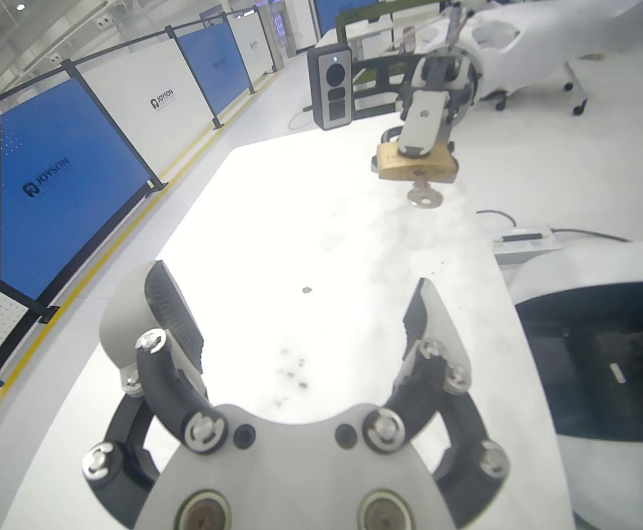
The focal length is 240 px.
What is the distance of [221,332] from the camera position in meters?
0.331

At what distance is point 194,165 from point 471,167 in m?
2.474

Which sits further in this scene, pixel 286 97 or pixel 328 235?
pixel 286 97

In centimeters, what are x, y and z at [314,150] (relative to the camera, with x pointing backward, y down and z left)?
(-60.9, -30.0, -2.7)

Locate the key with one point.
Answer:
[424,194]

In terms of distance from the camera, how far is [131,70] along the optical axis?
2039 mm

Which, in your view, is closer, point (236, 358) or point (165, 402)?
point (165, 402)

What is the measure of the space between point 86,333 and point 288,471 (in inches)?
71.39

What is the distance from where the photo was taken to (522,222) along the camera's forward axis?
1009 mm

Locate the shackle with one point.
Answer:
(385,136)

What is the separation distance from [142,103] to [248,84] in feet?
7.355

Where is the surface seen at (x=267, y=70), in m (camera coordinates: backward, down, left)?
(-4.172, -3.561, 0.655)

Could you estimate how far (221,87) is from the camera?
3.223m

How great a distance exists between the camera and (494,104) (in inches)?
66.80

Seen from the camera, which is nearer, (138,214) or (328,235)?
(328,235)

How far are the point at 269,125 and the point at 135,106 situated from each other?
4.309 ft

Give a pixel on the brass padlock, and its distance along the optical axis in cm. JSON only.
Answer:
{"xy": [416, 167], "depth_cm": 14.3}

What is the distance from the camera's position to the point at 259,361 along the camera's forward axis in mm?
288

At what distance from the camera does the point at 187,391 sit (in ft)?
0.221

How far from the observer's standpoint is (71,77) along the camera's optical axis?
5.211 feet
